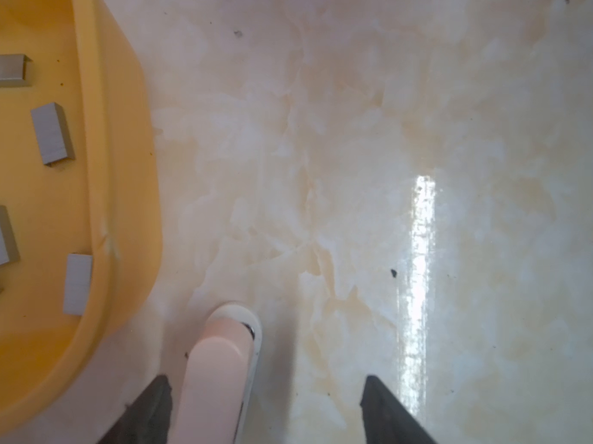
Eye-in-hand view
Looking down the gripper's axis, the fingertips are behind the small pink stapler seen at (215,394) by 0.7 centimetres.
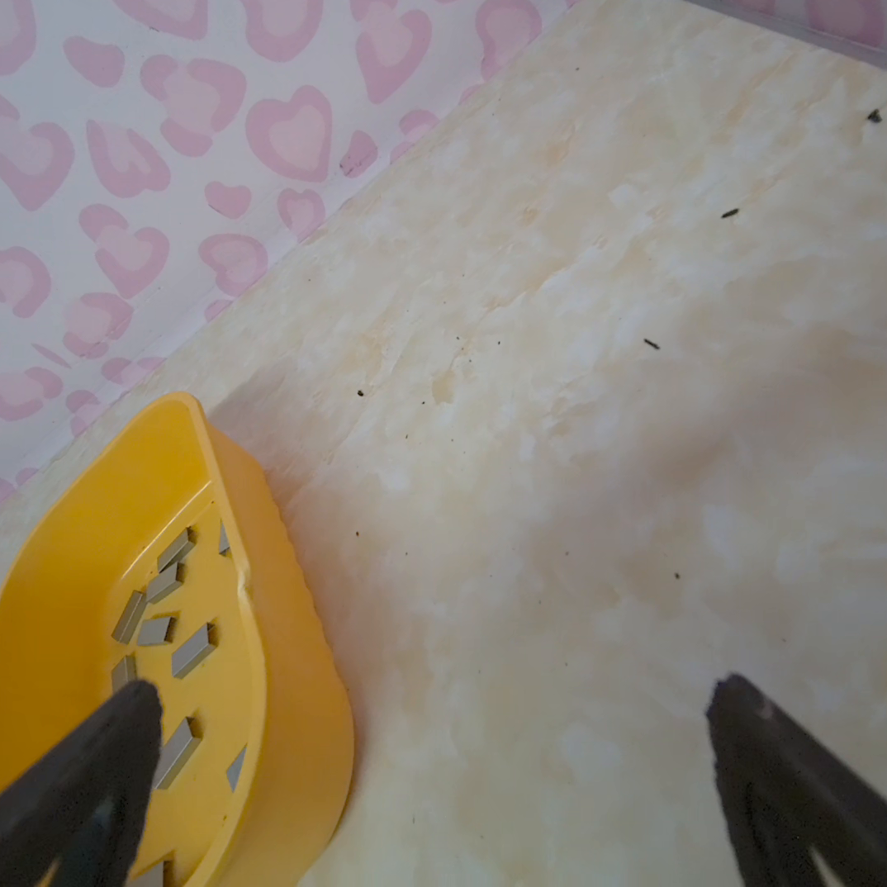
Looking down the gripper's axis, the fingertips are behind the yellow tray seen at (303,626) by 10.3 centimetres.
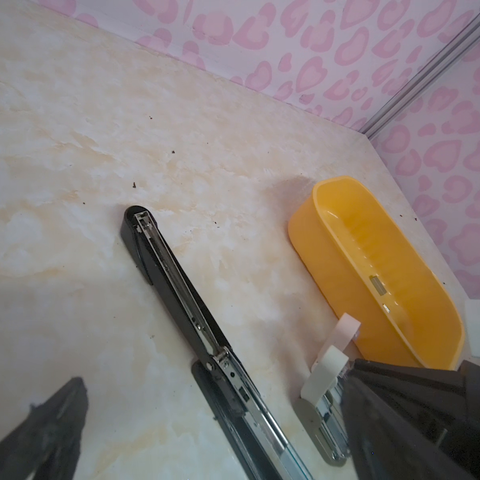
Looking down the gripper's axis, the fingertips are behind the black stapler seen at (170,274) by 13.1 centimetres.
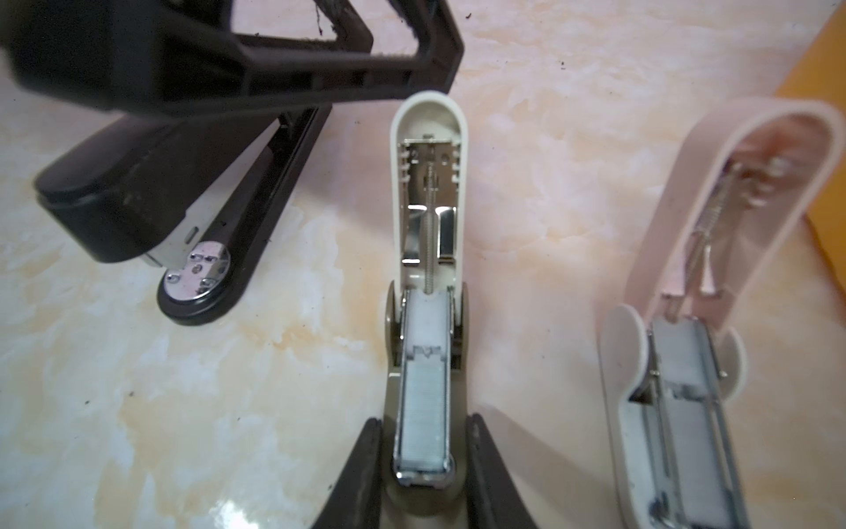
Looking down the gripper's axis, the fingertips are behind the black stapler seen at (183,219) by 4.6 centimetres.
